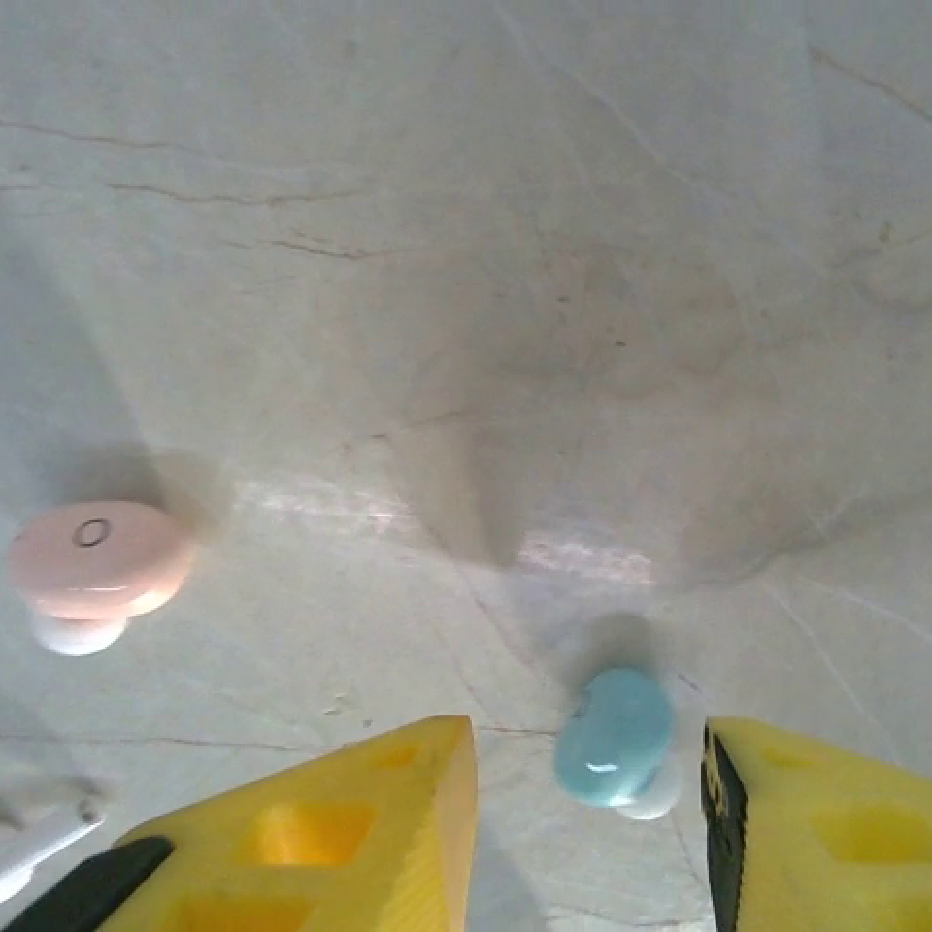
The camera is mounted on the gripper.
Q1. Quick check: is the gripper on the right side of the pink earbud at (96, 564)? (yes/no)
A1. Yes.

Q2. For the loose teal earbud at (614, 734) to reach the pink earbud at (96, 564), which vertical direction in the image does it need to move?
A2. Up.

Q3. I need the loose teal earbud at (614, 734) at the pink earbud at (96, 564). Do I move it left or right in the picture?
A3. Left.

